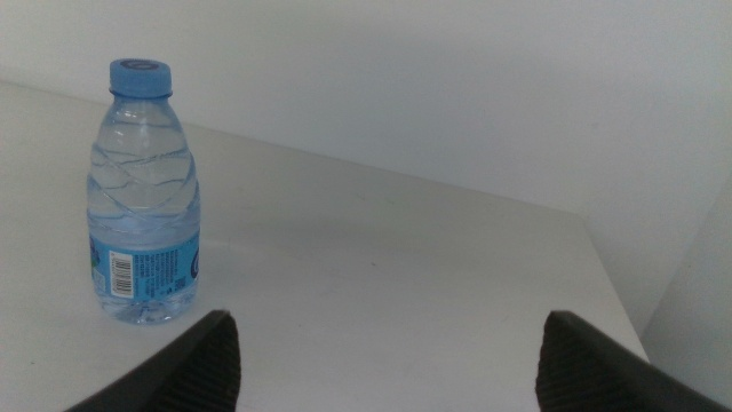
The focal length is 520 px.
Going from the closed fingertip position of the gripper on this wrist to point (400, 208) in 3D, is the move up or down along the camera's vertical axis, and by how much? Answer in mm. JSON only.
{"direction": "up", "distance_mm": 28}

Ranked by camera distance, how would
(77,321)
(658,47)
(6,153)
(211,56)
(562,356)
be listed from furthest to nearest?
1. (211,56)
2. (658,47)
3. (6,153)
4. (77,321)
5. (562,356)

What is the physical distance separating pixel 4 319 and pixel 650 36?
0.630 metres

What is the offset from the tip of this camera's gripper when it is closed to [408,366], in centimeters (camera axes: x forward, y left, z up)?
(24.2, -2.3, -8.1)

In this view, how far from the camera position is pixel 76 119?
590 millimetres

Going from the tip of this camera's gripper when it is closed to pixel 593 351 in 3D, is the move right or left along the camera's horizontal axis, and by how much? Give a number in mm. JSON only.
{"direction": "right", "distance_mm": 34}

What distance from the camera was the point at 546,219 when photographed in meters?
0.624

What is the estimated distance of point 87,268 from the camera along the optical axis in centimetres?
38.2

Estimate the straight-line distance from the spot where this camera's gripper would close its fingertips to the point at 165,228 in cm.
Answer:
23.9

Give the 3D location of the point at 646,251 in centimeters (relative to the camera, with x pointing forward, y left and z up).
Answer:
(66.7, -36.0, -5.9)

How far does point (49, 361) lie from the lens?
30.5cm

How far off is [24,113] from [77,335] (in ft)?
1.195

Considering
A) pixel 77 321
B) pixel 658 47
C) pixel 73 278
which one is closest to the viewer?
pixel 77 321

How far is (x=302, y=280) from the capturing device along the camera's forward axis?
1.374ft

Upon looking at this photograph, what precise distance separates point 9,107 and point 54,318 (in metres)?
0.367

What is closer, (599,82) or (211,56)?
(599,82)

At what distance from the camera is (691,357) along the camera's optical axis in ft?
2.022

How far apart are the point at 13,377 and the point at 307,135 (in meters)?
0.427

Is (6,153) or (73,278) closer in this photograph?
(73,278)

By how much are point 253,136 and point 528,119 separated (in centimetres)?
34.1

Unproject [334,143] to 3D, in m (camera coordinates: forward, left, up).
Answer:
(0.655, 0.040, 0.078)

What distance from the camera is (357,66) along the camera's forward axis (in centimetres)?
60.8

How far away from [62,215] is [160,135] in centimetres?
19.3

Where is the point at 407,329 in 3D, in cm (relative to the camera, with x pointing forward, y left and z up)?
(39.5, -3.2, -9.4)

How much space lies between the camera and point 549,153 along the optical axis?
627 mm

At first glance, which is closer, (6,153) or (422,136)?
(6,153)

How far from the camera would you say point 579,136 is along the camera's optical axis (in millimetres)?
613
